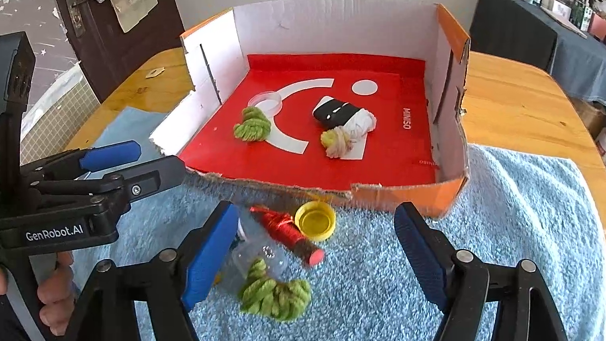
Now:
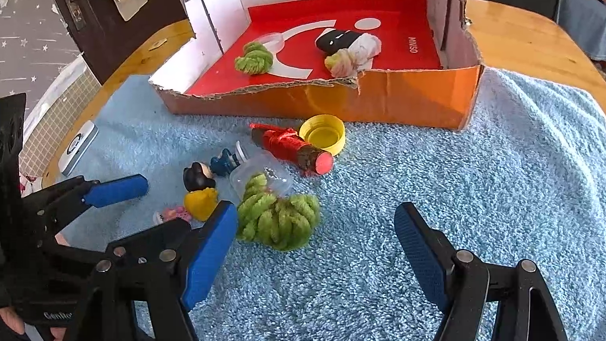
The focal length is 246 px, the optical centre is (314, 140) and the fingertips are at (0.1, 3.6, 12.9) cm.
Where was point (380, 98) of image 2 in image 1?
[370, 199]
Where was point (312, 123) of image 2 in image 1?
[307, 208]
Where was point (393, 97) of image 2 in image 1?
[382, 199]
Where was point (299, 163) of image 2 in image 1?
[294, 252]
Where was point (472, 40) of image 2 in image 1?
[463, 140]
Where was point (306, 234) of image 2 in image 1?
[301, 311]
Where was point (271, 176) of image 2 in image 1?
[269, 256]
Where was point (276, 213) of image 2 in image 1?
[277, 295]
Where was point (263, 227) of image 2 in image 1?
[266, 306]
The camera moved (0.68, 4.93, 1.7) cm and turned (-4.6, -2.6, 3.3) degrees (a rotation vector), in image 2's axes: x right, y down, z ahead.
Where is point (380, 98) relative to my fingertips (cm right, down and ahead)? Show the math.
In image 1: (370, 199)
Lens distortion: small
Without the rotation = (370, 199) rotated by (4.6, 2.6, -3.3) degrees = (384, 175)
Parallax in y = 175 - 98 = 77 px
Pixels from centre = 175 - 140 = 35 px
Depth = (focal length * move down - pixels from centre * move ahead) / parallax = (246 * 4.93 - 35 * 1.7) / 77 = (1212.78 - 59.5) / 77 = 1153.28 / 77 = 15.0 cm
Right of the camera = (x - centre x) * depth / focal length = (380 - 314) * 15.0 / 246 = 4.0 cm
Down from the camera = (y - centre y) * depth / focal length = (98 - 140) * 15.0 / 246 = -2.6 cm
Offset = (right, down, depth) - fingertips = (4.0, -2.6, 15.0) - (0.1, 3.6, 12.9) = (3.9, -6.2, 2.1) cm
Between the fingers? no
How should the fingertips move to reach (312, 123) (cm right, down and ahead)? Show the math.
In image 1: (307, 208)
Lens distortion: small
Without the rotation = (307, 208) rotated by (4.6, 2.6, -3.3) degrees = (321, 187)
Parallax in y = 187 - 123 = 64 px
Pixels from centre = 187 - 140 = 47 px
Depth = (focal length * move down - pixels from centre * move ahead) / parallax = (246 * 4.93 - 47 * 1.7) / 64 = (1212.78 - 79.9) / 64 = 1132.88 / 64 = 17.7 cm
Right of the camera = (x - centre x) * depth / focal length = (312 - 314) * 17.7 / 246 = -0.1 cm
Down from the camera = (y - centre y) * depth / focal length = (123 - 140) * 17.7 / 246 = -1.2 cm
Offset = (right, down, depth) - fingertips = (-0.1, -1.2, 17.7) - (0.1, 3.6, 12.9) = (-0.2, -4.8, 4.8) cm
Between the fingers? no
